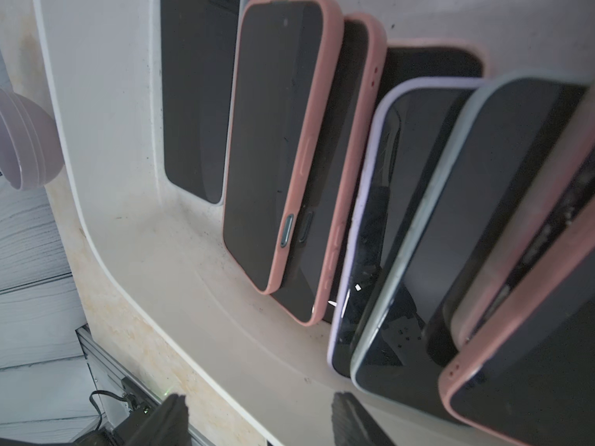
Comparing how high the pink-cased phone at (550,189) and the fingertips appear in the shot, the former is higher.
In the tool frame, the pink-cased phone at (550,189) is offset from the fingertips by 96 millimetres right, 65 millimetres up and 24 millimetres forward.
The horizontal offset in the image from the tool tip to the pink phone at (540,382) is 111 millimetres right.
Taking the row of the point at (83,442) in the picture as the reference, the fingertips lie above it.
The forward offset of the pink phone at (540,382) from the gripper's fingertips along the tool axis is 9 millimetres.
